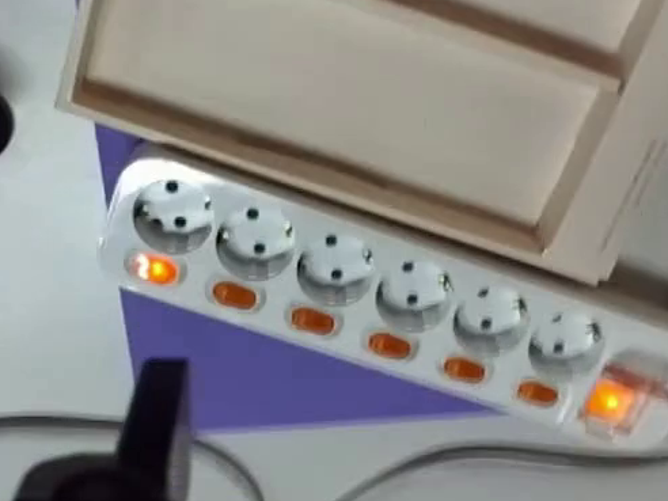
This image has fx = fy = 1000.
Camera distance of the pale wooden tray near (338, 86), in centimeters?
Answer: Roughly 48.8 cm.
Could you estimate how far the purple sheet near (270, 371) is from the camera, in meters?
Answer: Roughly 0.553 m.
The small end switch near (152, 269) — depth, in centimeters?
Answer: Roughly 48.7 cm.
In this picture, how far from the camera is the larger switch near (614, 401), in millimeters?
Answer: Roughly 527 mm.
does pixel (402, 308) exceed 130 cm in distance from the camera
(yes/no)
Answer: No.
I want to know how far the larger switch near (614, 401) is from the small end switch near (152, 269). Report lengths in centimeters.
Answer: Roughly 24.9 cm.
